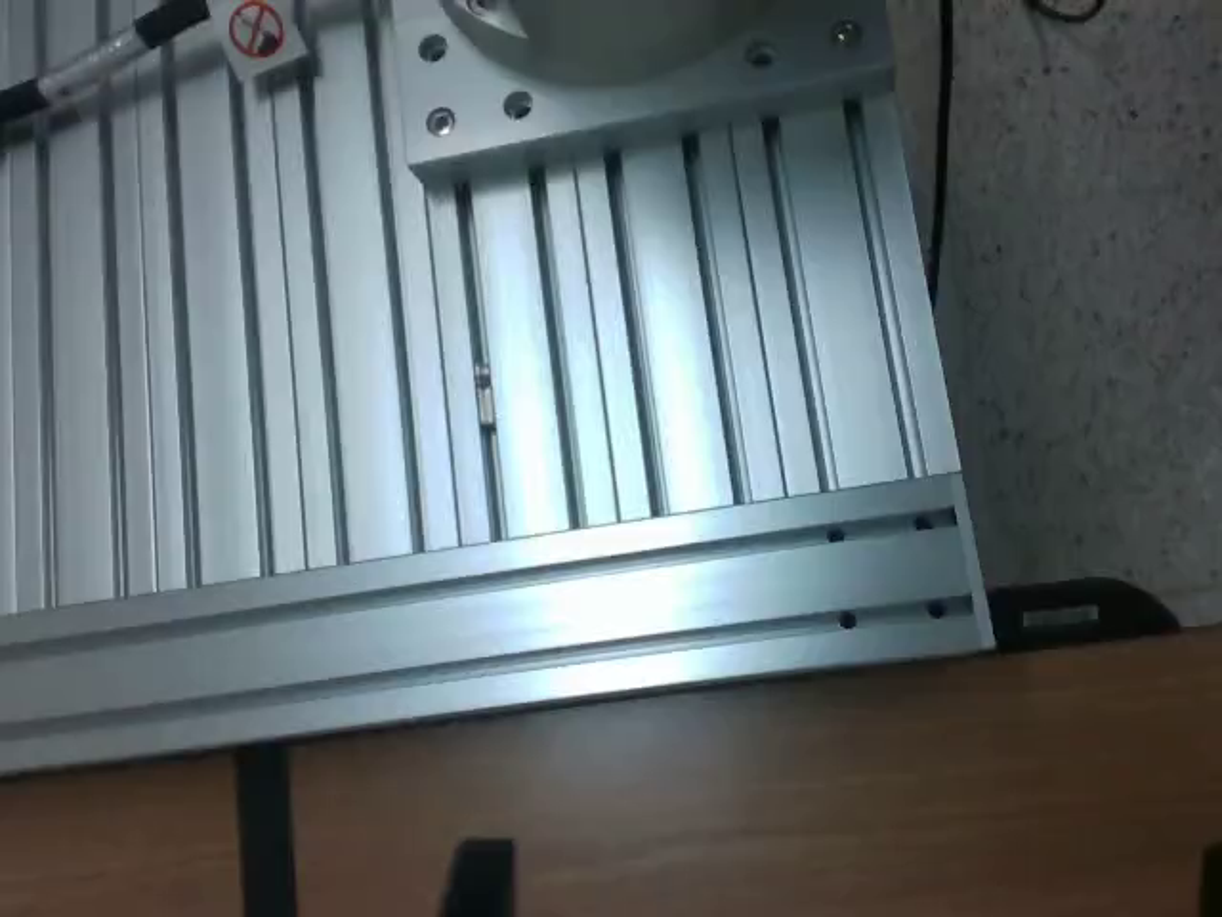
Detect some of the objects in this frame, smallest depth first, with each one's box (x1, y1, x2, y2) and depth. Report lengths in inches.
- small metal slot nut: [474, 363, 496, 430], 17.9 in
- black plastic part: [235, 743, 296, 917], 18.9 in
- black plastic part: [989, 579, 1180, 651], 29.7 in

